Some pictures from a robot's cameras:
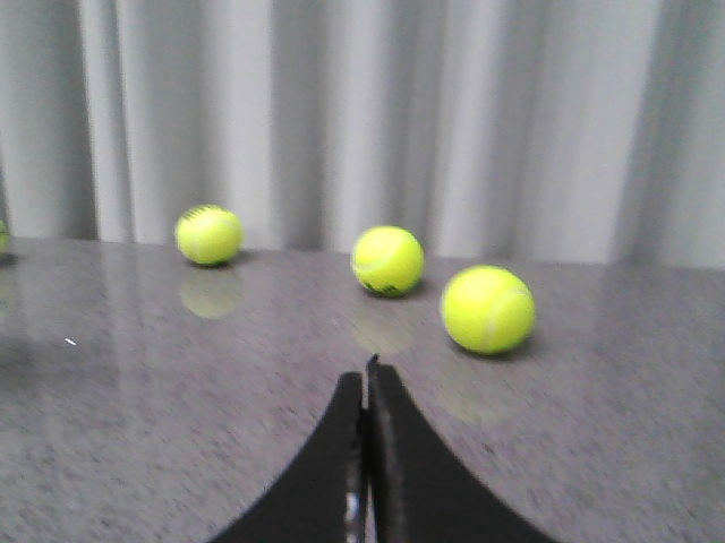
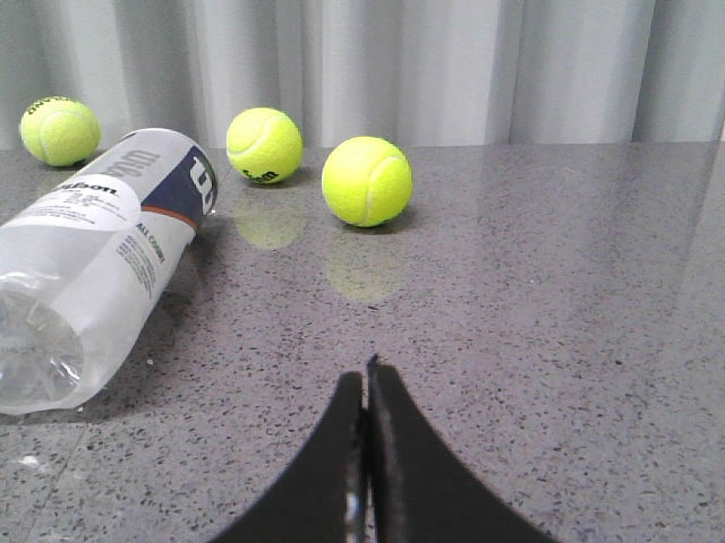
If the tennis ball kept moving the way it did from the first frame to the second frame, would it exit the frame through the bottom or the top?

the top

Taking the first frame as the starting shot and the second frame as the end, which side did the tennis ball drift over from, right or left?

right

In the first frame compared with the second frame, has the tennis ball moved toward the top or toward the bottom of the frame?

toward the bottom

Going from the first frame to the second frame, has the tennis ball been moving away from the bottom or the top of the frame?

the bottom

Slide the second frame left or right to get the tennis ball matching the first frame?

right

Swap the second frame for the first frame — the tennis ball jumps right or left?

right

